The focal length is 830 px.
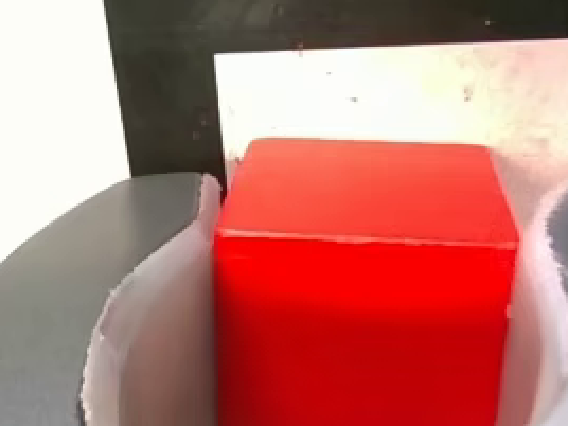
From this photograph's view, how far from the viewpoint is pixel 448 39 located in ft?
0.449

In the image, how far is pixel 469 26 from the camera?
136mm

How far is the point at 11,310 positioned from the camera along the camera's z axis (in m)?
0.090

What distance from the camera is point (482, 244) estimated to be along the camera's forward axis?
0.341 ft

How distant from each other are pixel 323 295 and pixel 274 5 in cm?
5.4

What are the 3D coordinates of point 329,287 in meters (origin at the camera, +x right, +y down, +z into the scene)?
(0.006, 0.010, 0.107)

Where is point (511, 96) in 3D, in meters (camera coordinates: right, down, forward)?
(0.037, -0.019, 0.140)

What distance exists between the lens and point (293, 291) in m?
0.108

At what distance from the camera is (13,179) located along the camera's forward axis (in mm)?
157

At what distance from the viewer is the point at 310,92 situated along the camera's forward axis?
0.143 meters

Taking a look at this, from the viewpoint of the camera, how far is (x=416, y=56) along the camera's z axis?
13.9cm

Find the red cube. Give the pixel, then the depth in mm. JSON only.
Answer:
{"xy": [365, 306], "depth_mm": 107}

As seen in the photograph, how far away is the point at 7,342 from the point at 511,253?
0.199 ft

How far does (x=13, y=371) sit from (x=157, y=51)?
7.6cm

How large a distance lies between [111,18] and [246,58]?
0.079ft
